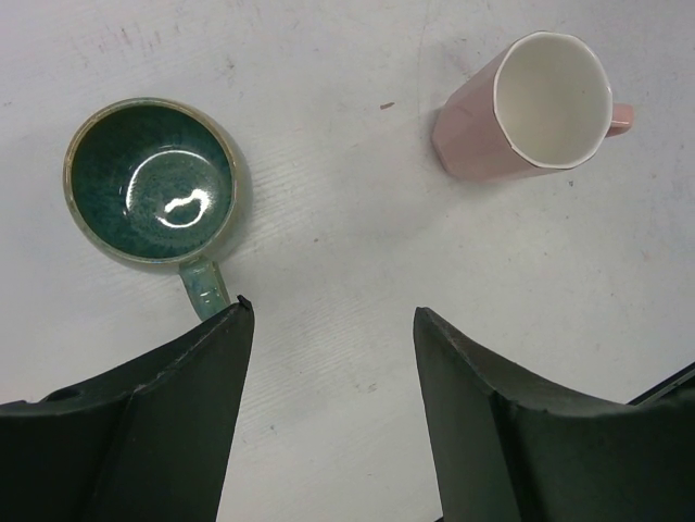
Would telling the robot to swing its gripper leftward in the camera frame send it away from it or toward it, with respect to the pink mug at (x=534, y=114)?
away from it
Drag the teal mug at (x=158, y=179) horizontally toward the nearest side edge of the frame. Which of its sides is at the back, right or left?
right
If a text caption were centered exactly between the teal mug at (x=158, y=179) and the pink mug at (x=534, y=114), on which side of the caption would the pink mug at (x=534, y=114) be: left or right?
right
